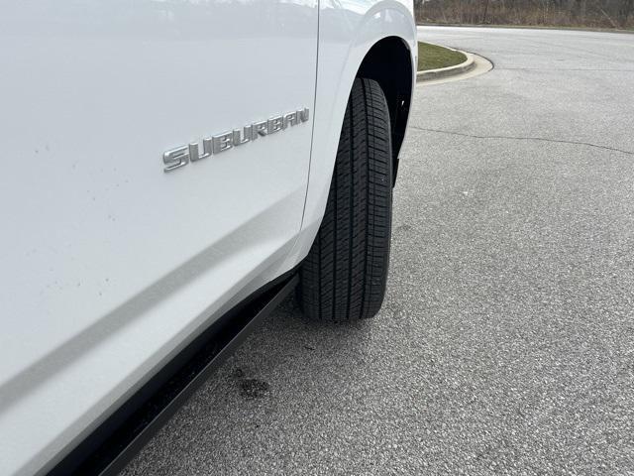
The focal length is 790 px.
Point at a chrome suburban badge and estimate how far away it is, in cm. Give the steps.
Pixel: (231, 139)
Endpoints: (163, 162), (308, 112)
Size in the image = √((308 - 163)² + (162 - 112)²) = 153 px
Physical size ≈ 32.3 cm
Depth = focal length × physical size / size in the image = 790 × 32.3 / 153 = 166.8 cm
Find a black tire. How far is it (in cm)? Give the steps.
Pixel: (354, 217)
Endpoints: (338, 320), (373, 80)
Size in the image = √((373 - 338)² + (320 - 80)²) = 243 px
Physical size ≈ 69.5 cm
Depth = focal length × physical size / size in the image = 790 × 69.5 / 243 = 225.9 cm
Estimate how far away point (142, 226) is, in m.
1.560
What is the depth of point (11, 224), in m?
1.407
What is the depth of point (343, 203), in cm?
222.3
